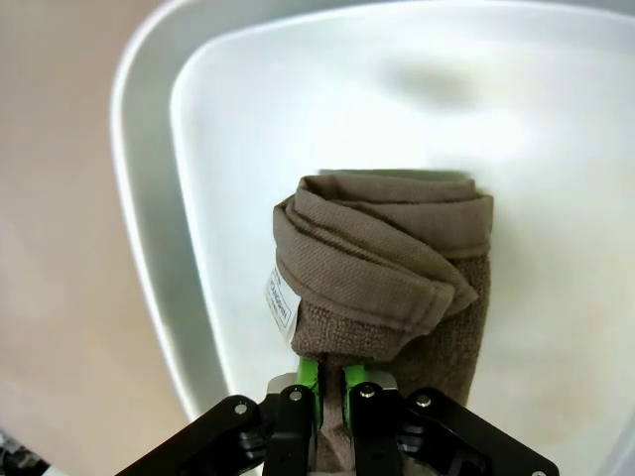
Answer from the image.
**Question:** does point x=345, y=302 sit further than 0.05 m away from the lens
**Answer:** yep

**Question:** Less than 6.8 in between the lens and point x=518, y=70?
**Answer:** yep

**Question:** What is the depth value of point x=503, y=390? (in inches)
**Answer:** 6.1 in.

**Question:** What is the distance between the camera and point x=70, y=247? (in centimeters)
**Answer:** Roughly 19.9 cm.

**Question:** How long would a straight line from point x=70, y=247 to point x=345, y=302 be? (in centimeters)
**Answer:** Around 19.1 cm.

